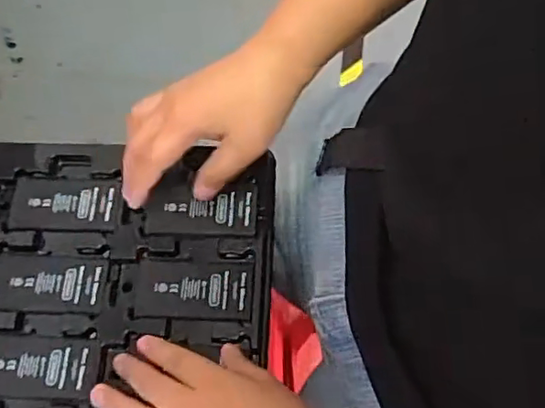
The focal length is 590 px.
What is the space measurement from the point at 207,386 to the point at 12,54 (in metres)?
1.117

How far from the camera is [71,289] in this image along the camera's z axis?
43.4cm

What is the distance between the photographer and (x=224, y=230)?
0.448 metres

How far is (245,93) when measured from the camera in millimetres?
365

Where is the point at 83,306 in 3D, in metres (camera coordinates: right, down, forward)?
(-0.138, 0.075, 0.429)

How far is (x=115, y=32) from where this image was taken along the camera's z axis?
1.275 metres

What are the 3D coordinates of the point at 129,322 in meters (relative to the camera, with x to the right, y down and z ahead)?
(-0.102, 0.085, 0.421)

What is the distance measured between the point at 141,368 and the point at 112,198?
0.138 metres

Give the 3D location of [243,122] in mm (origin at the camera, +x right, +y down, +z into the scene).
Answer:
(-18, -52, 370)

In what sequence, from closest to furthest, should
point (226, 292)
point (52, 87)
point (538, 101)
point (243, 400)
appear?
point (538, 101) → point (243, 400) → point (226, 292) → point (52, 87)

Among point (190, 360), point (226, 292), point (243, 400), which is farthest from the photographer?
point (226, 292)

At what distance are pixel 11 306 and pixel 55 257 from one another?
4.6 cm

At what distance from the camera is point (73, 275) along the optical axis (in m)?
0.437

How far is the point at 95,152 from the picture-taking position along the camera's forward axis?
18.68 inches

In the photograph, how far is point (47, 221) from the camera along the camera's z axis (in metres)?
0.457

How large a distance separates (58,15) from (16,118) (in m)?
0.260

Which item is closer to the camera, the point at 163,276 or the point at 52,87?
the point at 163,276

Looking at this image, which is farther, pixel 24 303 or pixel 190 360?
pixel 24 303

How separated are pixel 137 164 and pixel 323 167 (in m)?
0.126

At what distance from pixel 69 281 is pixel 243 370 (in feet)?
0.504

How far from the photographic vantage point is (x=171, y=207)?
456mm

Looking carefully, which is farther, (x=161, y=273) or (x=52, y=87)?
(x=52, y=87)

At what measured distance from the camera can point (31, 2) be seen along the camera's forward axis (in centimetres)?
131.7
